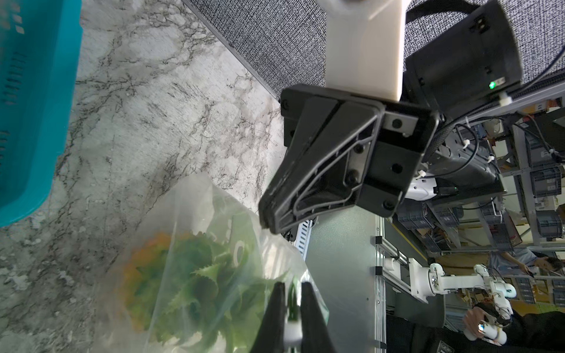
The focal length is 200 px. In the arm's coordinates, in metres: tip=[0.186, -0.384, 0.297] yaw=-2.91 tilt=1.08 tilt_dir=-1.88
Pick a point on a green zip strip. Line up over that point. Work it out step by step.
Green zip strip: pixel (292, 295)
Going straight down, the gripper lands at: (152, 275)
Offset right in the picture: about -0.003 m
Offset up in the picture: about -0.001 m
Picture right, in the arm's axes = (cos(yaw), sin(yaw)) = (cos(-2.91), sin(-2.91)) = (-0.973, -0.230)
Picture up, in the arm's axes = (-sin(yaw), cos(yaw)) = (0.230, -0.973)
Move = offset right * picture right + offset up * picture up = -0.003 * (-0.973, -0.230) + (-0.001) * (0.230, -0.973) = (0.003, 0.002) m
Goal = tip + move = (0.186, -0.384) + (0.003, 0.002) = (0.189, -0.382) m
Distance to move = sqrt(0.003^2 + 0.002^2) = 0.004 m
Lined up before the move (within 0.02 m)? 0.004 < 0.02, so yes
